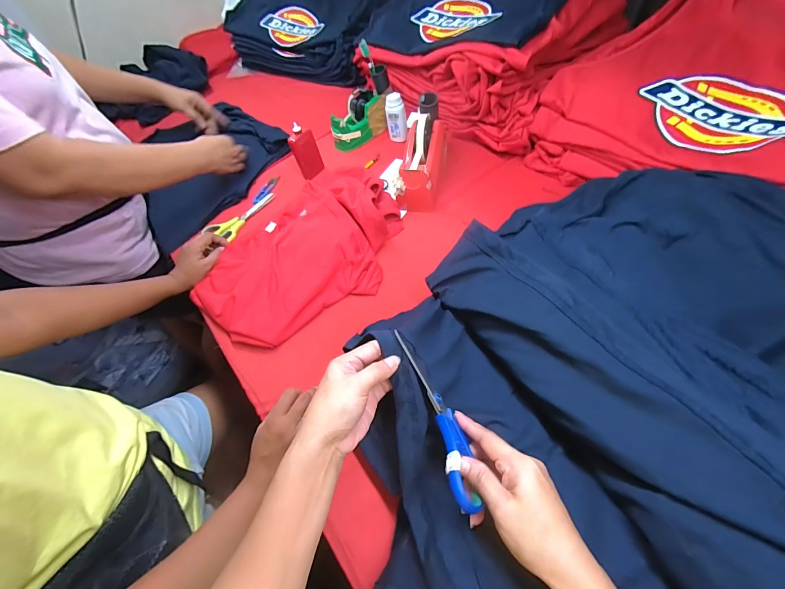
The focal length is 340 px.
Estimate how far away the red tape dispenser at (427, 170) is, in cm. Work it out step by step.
Edge pixels: (435, 120), (416, 211)
Actual size parallel to the image plane ≈ 18.8 cm
Size in pixels = √((435 - 416)² + (211 - 120)²) = 93 px
Depth = focal length × actual size / size in pixels = 340 × 18.8 / 93 = 68.7 cm
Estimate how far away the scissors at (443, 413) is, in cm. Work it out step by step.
Edge pixels: (397, 330), (463, 513)
Actual size parallel to the image plane ≈ 19.2 cm
Size in pixels = √((463 - 397)² + (513 - 330)²) = 195 px
Depth = focal length × actual size / size in pixels = 340 × 19.2 / 195 = 33.5 cm
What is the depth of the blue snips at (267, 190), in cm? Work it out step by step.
Edge pixels: (279, 177), (253, 204)
Actual size parallel to the image plane ≈ 8.9 cm
Size in pixels = √((279 - 253)² + (204 - 177)²) = 37 px
Depth = focal length × actual size / size in pixels = 340 × 8.9 / 37 = 81.8 cm
